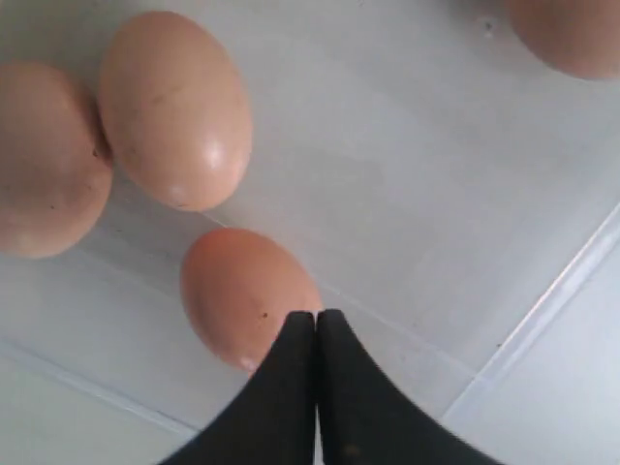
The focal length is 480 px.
<question>The spot at pixel column 127, row 329 — depth?</question>
<answer>Approx. 192 mm.</answer>
<question>What is the Euclidean distance between the spot at pixel column 49, row 445 and the spot at pixel column 193, row 362?</question>
<answer>Approx. 70 mm.</answer>
<question>Can you tell me which is farther away, the spot at pixel column 231, row 333 or the spot at pixel column 97, row 367?</question>
<answer>The spot at pixel column 97, row 367.</answer>
<question>What is the distance between the camera and the spot at pixel column 514, row 51?</question>
<answer>Approx. 183 mm.</answer>
<question>Give an estimate of the distance between the spot at pixel column 127, row 329 and the spot at pixel column 102, row 295.</question>
<answer>Approx. 17 mm.</answer>
<question>What depth does the camera see the spot at pixel column 193, row 362 at?</question>
<answer>Approx. 201 mm.</answer>
<question>How far away does the spot at pixel column 102, row 295 sit from the point where this was shot?</question>
<answer>Approx. 186 mm.</answer>
<question>Give me the range from the camera to the spot at pixel column 49, row 445.</question>
<answer>Approx. 202 mm.</answer>
